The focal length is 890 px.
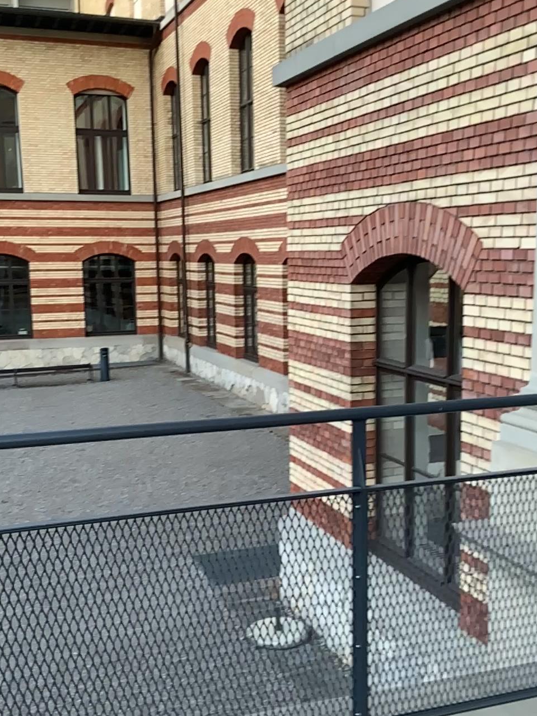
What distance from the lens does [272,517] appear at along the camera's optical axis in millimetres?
2260

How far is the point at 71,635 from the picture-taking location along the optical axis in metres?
2.12

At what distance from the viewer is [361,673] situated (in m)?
2.38

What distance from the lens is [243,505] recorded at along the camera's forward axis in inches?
87.6

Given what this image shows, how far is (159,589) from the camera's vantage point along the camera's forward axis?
2.18 m

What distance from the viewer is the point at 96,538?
2.11 m

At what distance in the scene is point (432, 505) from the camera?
95.7 inches

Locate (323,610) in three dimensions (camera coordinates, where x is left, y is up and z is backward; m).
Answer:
(-0.15, -0.67, -2.34)

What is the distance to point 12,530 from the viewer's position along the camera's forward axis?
2031 millimetres

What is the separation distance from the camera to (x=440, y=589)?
8.07 ft
